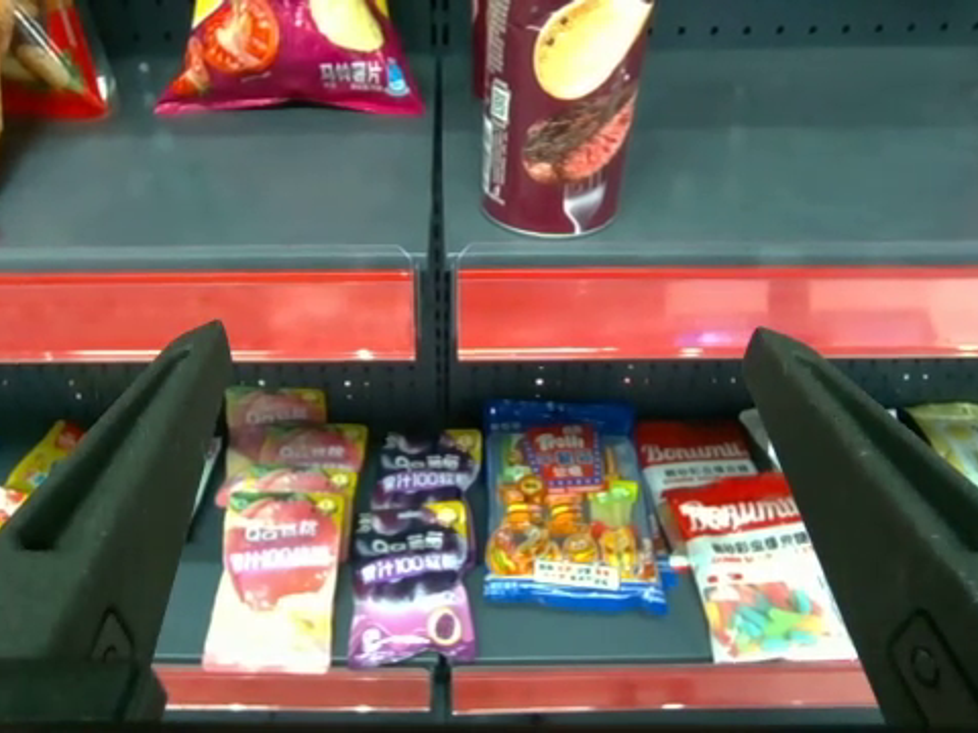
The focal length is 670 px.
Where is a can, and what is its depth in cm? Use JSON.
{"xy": [567, 43], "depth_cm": 24.5}
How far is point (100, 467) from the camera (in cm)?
9.2
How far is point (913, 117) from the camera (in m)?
0.400
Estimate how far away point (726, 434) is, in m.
0.718
